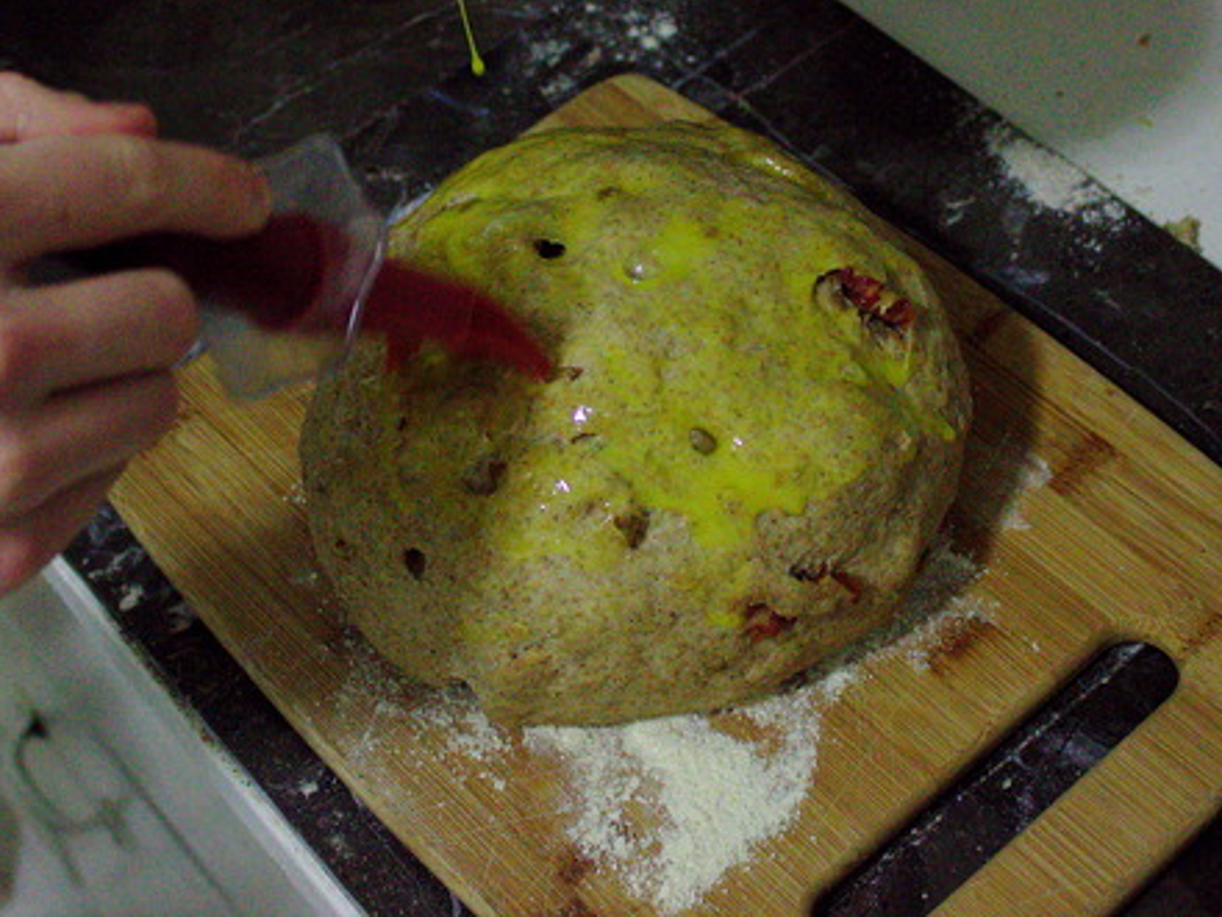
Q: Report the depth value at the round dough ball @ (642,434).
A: ~83.4 cm
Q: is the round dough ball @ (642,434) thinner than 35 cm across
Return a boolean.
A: True
